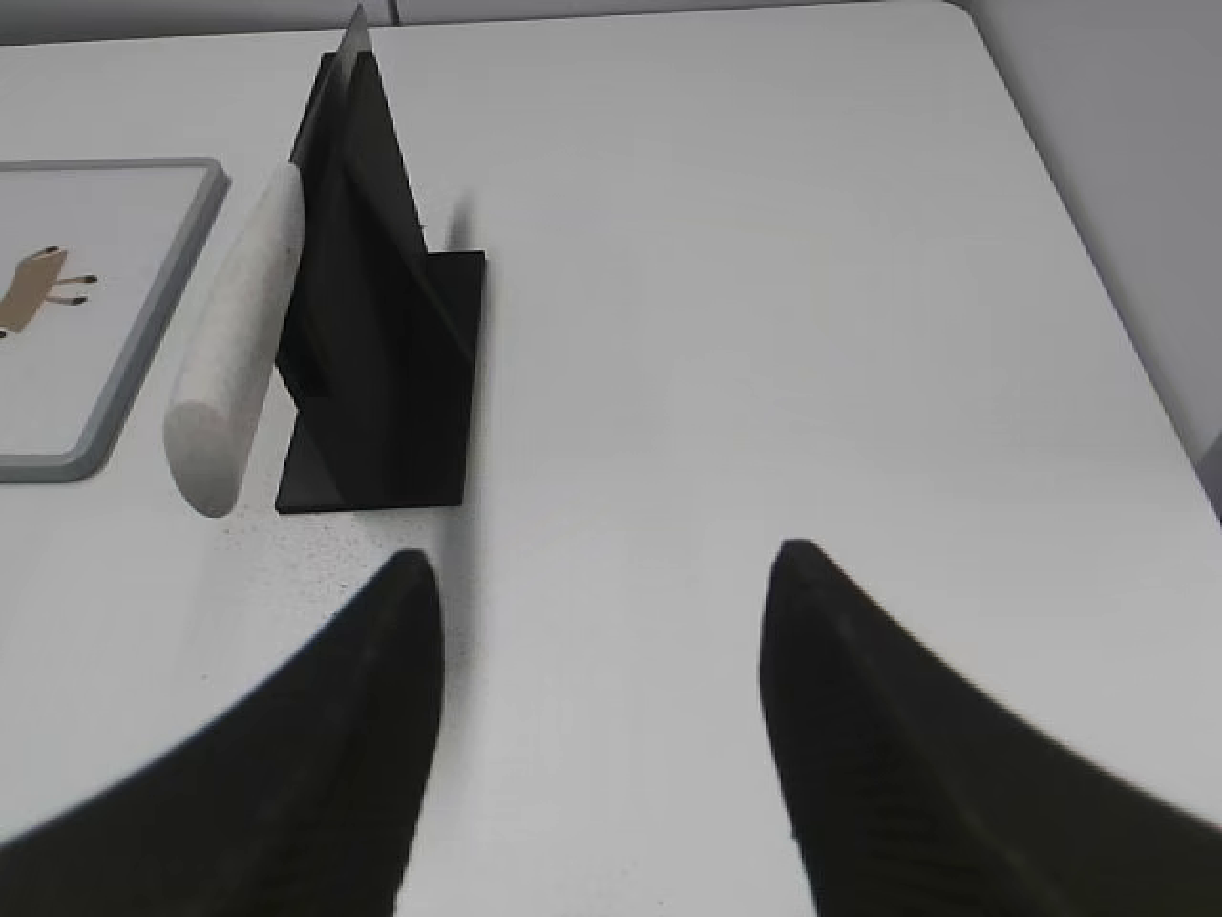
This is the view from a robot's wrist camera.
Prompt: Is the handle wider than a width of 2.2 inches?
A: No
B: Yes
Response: A

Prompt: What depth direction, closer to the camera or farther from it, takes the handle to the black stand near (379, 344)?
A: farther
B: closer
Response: A

